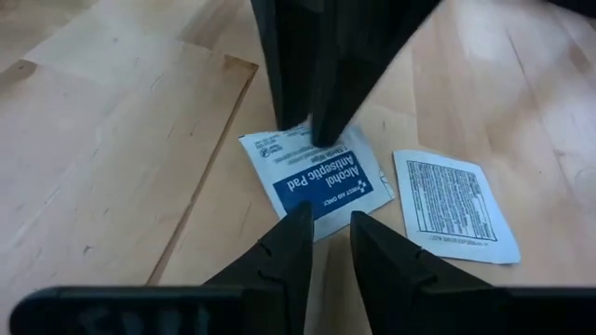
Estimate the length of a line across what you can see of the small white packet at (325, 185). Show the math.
Real span ≈ 4.4 cm
Endpoints: (297, 128), (346, 225)
Span in the image = √((346 − 297)² + (225 − 128)²) = 109 px
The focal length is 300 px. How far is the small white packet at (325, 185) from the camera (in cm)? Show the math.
Distance = focal length × real span ÷ span in the image = 300 × 4.4 ÷ 109 = 12.1 cm
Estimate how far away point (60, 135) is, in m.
0.100
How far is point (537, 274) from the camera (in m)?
0.109
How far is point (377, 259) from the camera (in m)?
0.078
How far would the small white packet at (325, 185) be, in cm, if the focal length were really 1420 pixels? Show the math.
Distance = focal length × real span ÷ span in the image = 1420 × 4.4 ÷ 109 = 57.3 cm
